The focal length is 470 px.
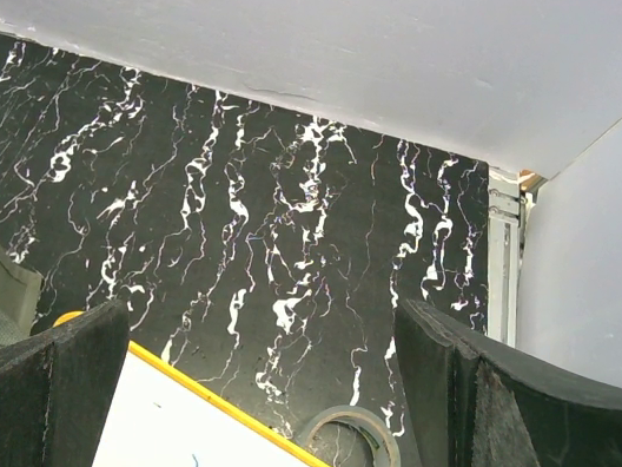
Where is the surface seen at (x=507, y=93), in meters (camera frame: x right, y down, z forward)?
(0.238, -0.169, 0.582)

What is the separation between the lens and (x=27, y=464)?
0.084m

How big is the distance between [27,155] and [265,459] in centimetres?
45.5

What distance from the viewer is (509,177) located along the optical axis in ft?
2.219

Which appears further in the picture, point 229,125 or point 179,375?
point 229,125

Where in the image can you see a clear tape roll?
[357, 444]

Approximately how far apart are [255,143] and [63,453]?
1.763 ft

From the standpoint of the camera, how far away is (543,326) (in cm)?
55.2

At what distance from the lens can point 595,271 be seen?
19.86 inches

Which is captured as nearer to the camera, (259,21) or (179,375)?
(179,375)

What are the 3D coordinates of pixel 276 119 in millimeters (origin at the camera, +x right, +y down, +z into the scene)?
(-48, -154, 634)

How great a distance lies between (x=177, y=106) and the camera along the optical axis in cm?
61.3

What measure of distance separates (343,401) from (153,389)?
221 millimetres

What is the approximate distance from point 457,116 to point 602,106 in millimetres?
161

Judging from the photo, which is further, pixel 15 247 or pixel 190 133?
pixel 190 133

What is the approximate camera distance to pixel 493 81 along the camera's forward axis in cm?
57.2

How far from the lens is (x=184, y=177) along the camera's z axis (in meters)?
0.563

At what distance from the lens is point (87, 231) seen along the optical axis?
1.656 feet
